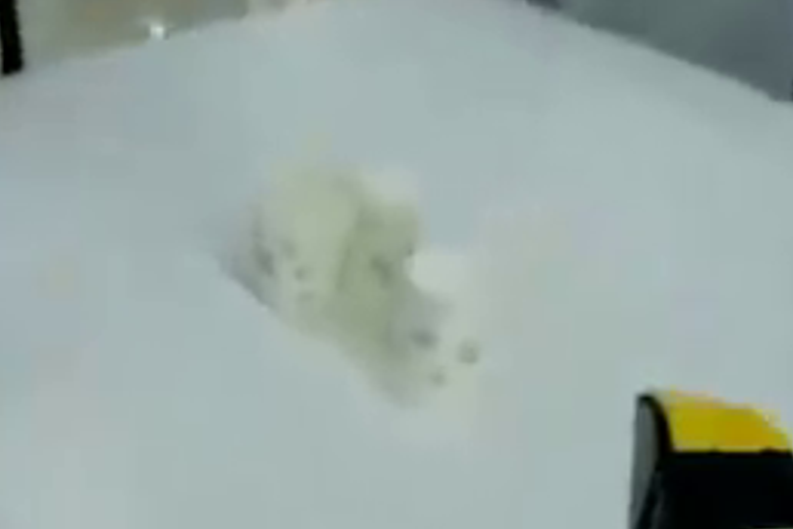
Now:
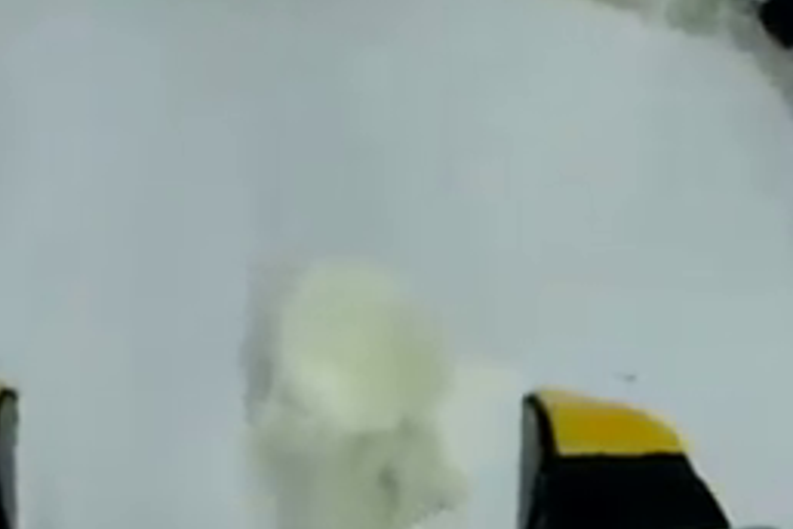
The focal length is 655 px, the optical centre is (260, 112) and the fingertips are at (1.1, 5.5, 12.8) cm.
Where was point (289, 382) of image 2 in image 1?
[287, 241]
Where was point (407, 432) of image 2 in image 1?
[364, 224]
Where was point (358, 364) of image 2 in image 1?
[319, 203]
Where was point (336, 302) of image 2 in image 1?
[290, 179]
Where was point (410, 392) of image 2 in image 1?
[351, 199]
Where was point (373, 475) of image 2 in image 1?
[367, 265]
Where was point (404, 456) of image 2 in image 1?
[374, 242]
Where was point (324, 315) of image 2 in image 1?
[287, 189]
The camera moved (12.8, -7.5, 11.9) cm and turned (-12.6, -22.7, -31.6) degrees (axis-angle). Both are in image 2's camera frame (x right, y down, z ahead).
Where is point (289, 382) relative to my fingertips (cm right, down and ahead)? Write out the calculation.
Same point in image 1: (287, 241)
Lens distortion: noticeable, but triangulation still works here
Corrected for the turn = (287, 241) rotated by (12.6, 22.7, 31.6) degrees = (510, 174)
Parallax in x = 510 - 289 = 221 px
Pixels from centre = 510 - 260 = 250 px
Depth = (focal length * move right - pixels from centre * move ahead) / parallax = (655 * 12.8 - 250 * 11.9) / 221 = (8384 - 2975) / 221 = 5409 / 221 = 24.5 cm
Right of the camera: about 1.1 cm
Down from the camera: about 10.7 cm
Offset = (right, down, depth) - fingertips = (1.1, 10.7, 24.5) - (1.1, 5.5, 12.8) = (0.0, 5.2, 11.7) cm
Would the fingertips close on that exact spot? no
